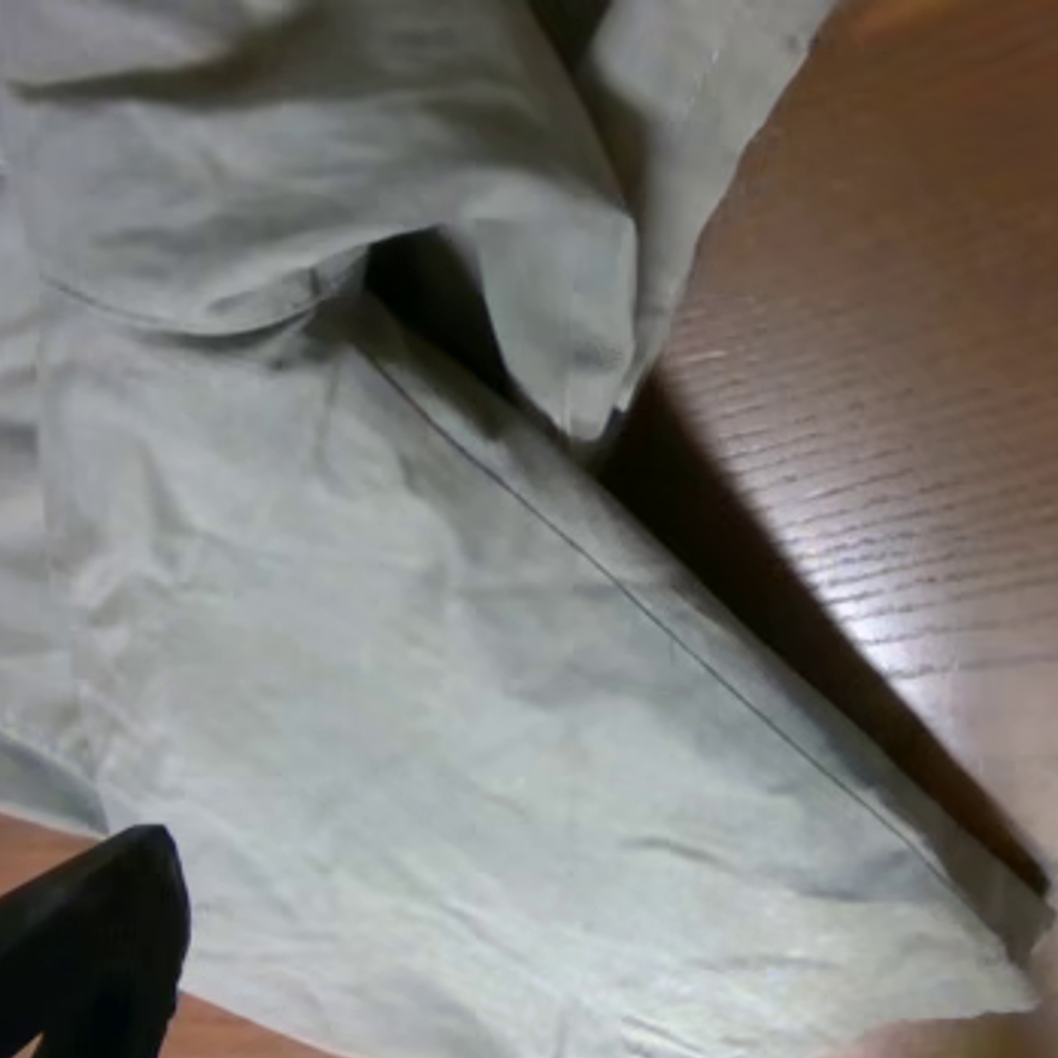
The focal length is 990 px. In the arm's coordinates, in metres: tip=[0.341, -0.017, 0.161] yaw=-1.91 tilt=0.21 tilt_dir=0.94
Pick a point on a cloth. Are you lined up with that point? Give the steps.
Cloth: pixel (234, 592)
Where the gripper would land: (797, 437)
Gap right in the picture ≈ -0.155 m
Gap up in the picture ≈ -0.048 m
Picture right, in the arm's axes = (cos(yaw), sin(yaw)) = (cos(-1.91), sin(-1.91)) = (-0.333, -0.943)
Picture up, in the arm's axes = (-sin(yaw), cos(yaw)) = (0.943, -0.333)
Move = gap right * picture right + gap up * picture up = -0.155 * (-0.333, -0.943) + (-0.048) * (0.943, -0.333) = (0.006, 0.162) m
Target = tip + move = (0.341, -0.017) + (0.006, 0.162) = (0.347, 0.145) m
Length of the move = sqrt(0.006^2 + 0.162^2) = 0.162 m
Lined up (within 0.02 m)? 0.162 >= 0.02, so no
